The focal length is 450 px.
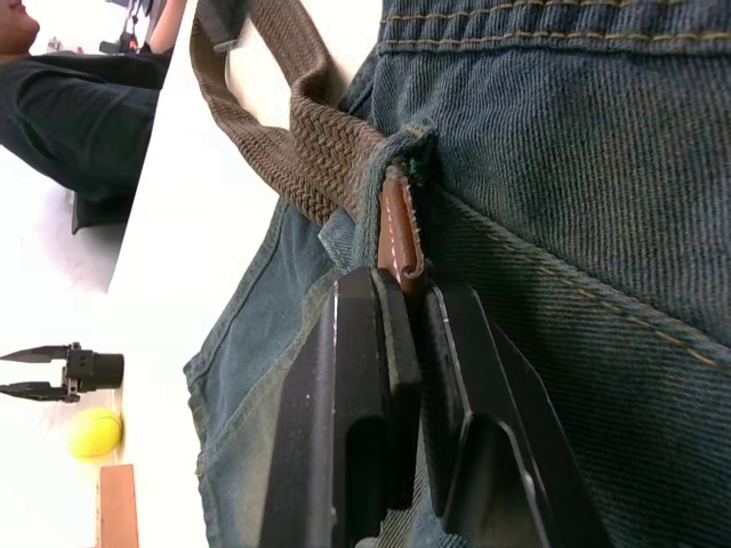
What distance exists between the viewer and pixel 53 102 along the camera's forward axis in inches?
31.42

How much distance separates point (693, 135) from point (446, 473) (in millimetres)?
68

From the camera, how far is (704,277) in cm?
7.1

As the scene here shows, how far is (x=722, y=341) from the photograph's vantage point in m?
0.07

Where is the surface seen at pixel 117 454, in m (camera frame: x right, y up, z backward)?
(-0.350, -0.261, -0.625)

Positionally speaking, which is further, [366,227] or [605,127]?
[366,227]

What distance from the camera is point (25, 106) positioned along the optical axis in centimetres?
78.9

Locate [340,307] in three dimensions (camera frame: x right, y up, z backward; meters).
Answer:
(-0.004, -0.006, -0.072)

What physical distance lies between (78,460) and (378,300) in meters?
0.71

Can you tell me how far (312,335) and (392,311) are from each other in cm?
1.4

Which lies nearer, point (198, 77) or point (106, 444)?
point (198, 77)

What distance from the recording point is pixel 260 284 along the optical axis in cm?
28.0

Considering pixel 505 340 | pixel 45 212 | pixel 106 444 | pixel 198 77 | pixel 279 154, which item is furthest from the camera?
pixel 45 212

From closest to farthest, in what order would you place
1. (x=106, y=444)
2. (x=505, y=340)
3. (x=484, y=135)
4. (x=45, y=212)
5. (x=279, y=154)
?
(x=505, y=340)
(x=484, y=135)
(x=279, y=154)
(x=106, y=444)
(x=45, y=212)

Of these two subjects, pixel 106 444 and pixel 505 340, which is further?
pixel 106 444

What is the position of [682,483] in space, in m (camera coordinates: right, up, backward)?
(0.051, -0.034, -0.071)

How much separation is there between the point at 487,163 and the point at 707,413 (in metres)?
0.06

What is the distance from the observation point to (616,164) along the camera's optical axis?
0.267 feet

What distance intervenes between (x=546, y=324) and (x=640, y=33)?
5.6 cm

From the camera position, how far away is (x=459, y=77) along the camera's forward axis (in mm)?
109

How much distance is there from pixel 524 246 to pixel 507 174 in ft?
0.05

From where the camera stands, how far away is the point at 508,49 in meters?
0.10

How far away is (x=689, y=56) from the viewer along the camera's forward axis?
2.86 inches
